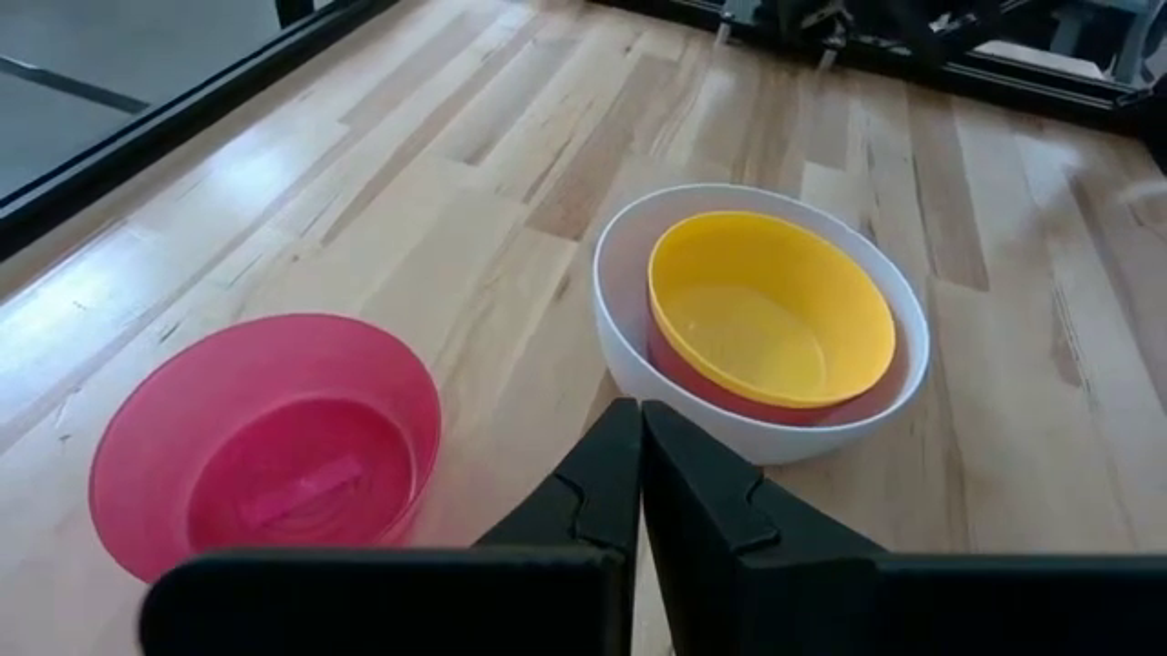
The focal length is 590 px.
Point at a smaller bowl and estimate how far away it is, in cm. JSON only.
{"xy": [772, 305], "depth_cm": 34.5}
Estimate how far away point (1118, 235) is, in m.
0.465
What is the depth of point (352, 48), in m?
0.527
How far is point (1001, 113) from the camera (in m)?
0.588
